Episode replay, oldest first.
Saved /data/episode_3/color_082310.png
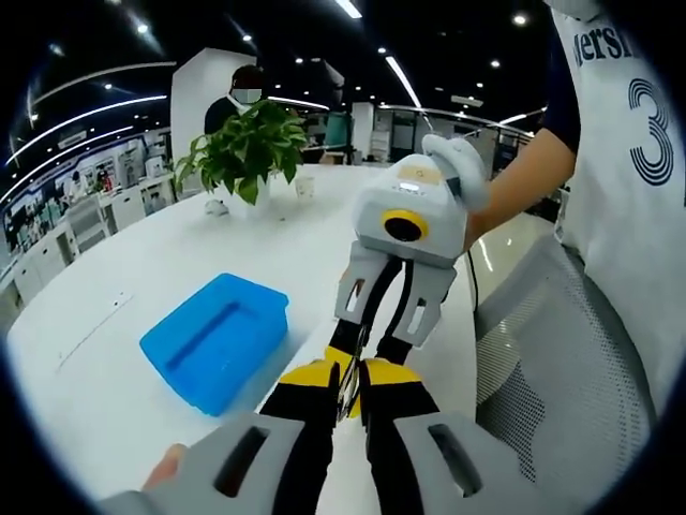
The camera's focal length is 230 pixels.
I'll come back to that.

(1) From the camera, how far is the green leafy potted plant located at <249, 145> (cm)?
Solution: 46.2
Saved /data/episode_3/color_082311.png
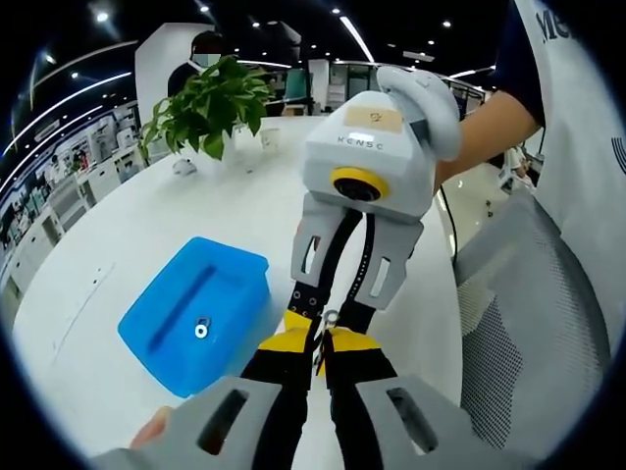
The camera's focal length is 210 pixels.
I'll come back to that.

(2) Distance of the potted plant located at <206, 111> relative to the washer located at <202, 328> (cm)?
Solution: 40.7
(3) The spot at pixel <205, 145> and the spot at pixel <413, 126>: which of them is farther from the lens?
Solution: spot at pixel <205, 145>
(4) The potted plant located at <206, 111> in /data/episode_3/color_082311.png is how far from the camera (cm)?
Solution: 33.8
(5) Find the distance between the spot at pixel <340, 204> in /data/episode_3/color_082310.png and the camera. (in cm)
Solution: 75.9
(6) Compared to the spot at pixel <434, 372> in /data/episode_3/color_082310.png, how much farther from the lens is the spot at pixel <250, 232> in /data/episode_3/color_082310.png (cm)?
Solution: 32.4
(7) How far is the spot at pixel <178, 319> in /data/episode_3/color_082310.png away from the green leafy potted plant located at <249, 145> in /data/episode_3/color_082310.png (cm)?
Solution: 42.7
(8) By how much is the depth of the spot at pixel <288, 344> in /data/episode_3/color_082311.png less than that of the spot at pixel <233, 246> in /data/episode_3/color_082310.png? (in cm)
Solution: 38.7
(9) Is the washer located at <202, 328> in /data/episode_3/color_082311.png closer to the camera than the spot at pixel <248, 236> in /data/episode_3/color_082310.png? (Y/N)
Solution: Y
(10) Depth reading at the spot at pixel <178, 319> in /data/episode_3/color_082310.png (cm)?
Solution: 21.8
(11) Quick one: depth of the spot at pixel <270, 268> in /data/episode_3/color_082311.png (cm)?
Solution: 27.7
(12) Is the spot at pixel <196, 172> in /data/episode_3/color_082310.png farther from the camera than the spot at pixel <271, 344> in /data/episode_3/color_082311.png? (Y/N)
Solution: Y
